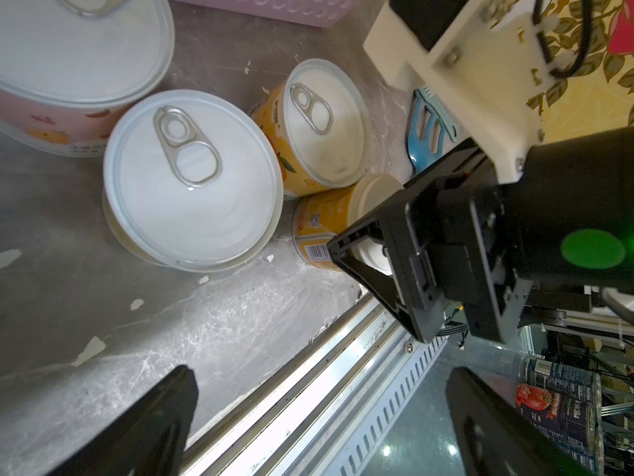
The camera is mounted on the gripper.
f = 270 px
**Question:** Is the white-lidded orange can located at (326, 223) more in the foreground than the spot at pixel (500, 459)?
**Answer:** No

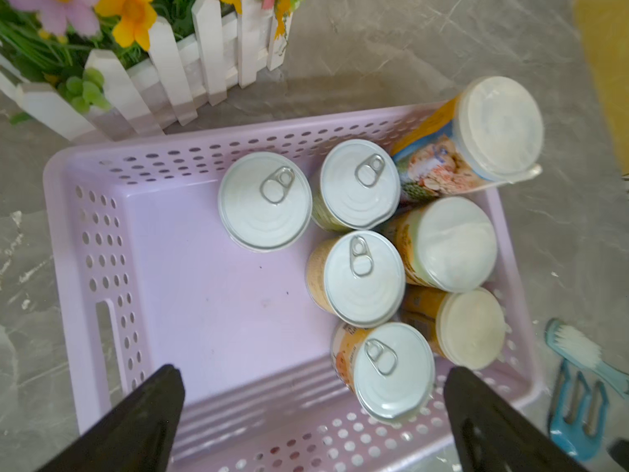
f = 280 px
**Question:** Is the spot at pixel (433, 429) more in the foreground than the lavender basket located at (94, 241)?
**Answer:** No

